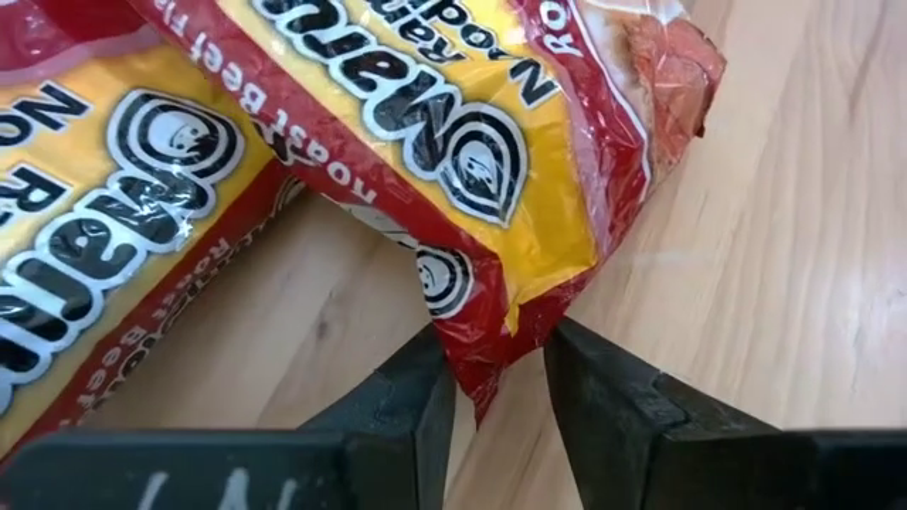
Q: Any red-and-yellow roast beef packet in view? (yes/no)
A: Yes
